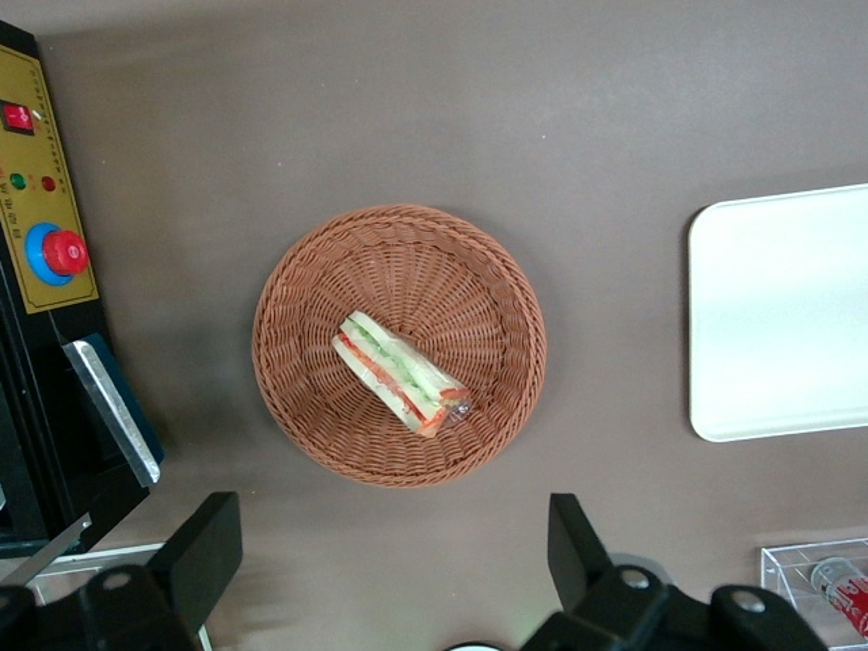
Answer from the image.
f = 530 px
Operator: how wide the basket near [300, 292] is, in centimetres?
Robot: It's about 29.2 centimetres across.
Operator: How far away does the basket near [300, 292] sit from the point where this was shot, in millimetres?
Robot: About 540 millimetres from the camera.
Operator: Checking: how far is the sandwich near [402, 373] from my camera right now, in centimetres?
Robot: Maybe 48.9 centimetres.
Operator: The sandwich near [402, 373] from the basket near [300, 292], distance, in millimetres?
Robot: Roughly 143 millimetres.
